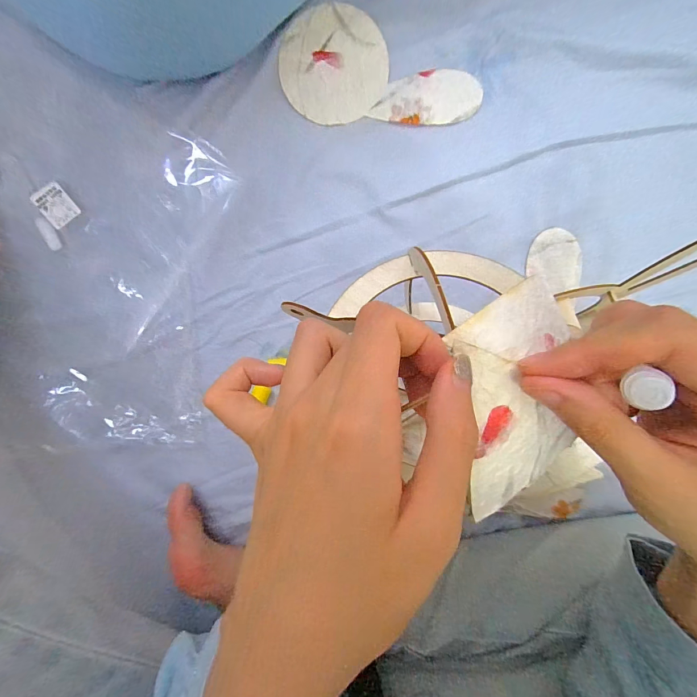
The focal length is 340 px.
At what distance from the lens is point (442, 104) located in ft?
1.100

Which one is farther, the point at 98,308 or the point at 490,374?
the point at 98,308

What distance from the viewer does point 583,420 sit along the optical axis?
0.131m

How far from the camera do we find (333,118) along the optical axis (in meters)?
0.342

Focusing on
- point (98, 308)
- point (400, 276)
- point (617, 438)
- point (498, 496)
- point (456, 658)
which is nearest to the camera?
point (617, 438)

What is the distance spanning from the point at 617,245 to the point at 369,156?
10.40 inches

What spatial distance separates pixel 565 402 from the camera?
132mm

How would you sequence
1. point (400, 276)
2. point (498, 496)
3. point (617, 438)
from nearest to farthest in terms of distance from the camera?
point (617, 438) < point (498, 496) < point (400, 276)

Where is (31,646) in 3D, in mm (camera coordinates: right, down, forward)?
(-203, 191, 215)

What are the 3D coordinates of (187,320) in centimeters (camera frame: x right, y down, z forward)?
(-16.7, -2.9, 35.0)

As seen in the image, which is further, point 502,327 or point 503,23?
point 503,23

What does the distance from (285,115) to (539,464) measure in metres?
0.377

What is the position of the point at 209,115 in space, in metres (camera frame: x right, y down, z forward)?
(-0.139, -0.234, 0.337)

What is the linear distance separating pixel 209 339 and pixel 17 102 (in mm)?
305

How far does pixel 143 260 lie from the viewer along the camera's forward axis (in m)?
0.347

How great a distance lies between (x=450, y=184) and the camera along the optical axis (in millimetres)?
337

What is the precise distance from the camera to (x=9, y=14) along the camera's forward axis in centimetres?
32.8

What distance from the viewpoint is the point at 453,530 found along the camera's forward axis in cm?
11.5

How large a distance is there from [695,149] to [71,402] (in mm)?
659

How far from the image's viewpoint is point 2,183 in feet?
1.109

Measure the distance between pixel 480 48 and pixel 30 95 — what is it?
1.499ft

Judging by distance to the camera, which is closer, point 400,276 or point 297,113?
point 400,276

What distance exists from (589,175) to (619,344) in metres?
0.309
